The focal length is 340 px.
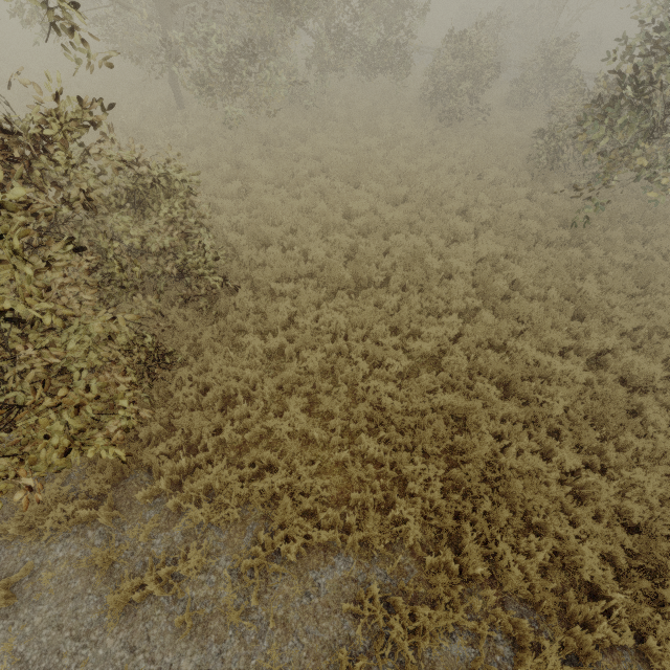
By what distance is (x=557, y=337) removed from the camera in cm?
774

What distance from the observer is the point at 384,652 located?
14.4 feet

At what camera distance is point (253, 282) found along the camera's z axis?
28.9ft

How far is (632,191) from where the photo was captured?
46.1 feet

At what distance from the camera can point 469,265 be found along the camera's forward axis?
379 inches

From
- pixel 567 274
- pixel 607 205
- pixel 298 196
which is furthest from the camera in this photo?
pixel 607 205

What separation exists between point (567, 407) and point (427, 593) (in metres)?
4.90

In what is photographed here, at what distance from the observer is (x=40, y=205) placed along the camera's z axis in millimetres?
3344

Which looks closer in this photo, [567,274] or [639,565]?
[639,565]

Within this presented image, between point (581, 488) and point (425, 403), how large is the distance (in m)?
3.06

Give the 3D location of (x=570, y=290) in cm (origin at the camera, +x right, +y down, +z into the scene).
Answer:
(615, -116, 877)

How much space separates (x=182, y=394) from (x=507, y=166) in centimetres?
1534

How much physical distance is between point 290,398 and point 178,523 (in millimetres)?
2576

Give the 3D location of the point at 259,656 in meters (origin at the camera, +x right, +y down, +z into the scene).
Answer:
(-0.97, 4.10, 4.27)

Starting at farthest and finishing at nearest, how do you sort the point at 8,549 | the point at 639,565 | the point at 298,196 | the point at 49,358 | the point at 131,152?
the point at 298,196 > the point at 639,565 > the point at 8,549 > the point at 131,152 > the point at 49,358

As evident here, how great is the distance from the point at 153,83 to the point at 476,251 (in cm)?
1744

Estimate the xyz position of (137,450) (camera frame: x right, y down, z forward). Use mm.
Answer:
(-3373, 1977, 5727)

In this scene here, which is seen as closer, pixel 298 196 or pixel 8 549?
pixel 8 549

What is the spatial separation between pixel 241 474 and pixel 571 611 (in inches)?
208

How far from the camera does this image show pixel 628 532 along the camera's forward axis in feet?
18.9

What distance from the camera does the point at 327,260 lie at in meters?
9.20

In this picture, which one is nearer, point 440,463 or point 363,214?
point 440,463

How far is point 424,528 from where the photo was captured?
18.1 ft
